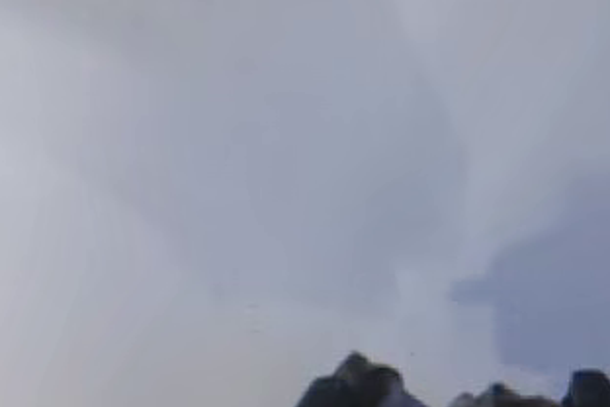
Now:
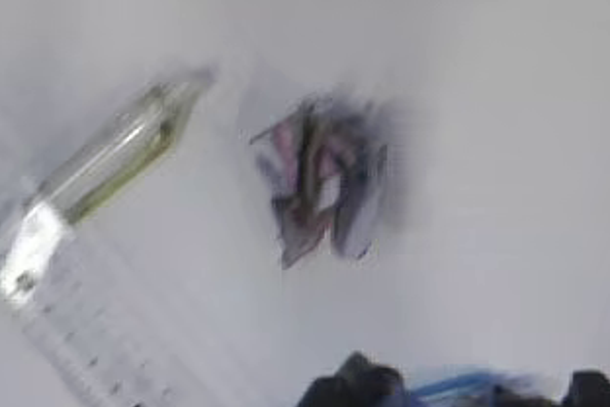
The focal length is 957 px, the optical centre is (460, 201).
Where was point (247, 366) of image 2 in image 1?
out of view
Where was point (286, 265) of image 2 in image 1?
out of view
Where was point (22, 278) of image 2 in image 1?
out of view
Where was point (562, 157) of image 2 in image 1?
out of view
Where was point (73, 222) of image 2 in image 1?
out of view
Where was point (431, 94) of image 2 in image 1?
out of view
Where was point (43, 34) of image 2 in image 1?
out of view
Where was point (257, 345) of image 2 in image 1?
out of view
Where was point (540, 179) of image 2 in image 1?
out of view
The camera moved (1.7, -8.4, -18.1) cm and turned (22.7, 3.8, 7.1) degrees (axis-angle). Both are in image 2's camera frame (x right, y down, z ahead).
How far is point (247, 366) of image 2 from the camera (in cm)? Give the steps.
In image 1: out of view, so can't triangulate
Depth by eye ≈ 29.7 cm
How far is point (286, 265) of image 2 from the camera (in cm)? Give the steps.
In image 1: out of view, so can't triangulate
Depth by eye ≈ 29.4 cm
